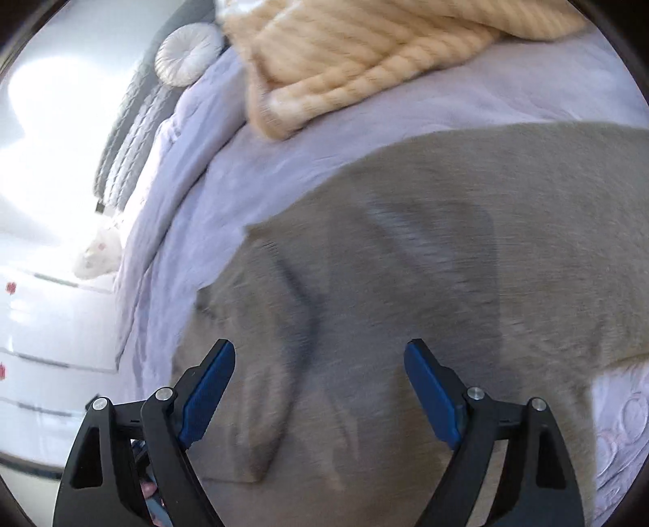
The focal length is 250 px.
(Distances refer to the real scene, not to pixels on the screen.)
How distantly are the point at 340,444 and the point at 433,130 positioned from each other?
0.722ft

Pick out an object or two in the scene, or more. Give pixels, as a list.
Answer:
- round cushion (185,53)

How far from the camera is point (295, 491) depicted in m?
0.141

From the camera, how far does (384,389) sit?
12.7 centimetres

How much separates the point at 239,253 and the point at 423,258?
19.2cm

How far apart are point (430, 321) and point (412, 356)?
2.8cm

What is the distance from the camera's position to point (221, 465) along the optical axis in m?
0.209

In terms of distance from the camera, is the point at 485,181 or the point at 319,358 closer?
the point at 485,181

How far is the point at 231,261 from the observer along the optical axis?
0.270 metres

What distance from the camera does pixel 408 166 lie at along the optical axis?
14.8 cm

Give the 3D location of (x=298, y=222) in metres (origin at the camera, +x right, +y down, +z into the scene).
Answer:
(-0.016, -0.044, 0.203)

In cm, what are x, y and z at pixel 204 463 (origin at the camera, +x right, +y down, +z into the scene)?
(-14.8, 24.2, 23.3)

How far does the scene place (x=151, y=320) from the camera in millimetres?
461

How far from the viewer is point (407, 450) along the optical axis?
106mm

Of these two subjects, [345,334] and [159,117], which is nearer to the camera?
[345,334]

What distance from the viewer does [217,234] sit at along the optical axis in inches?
12.56

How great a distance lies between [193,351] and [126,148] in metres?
1.627

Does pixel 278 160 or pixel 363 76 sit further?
pixel 278 160
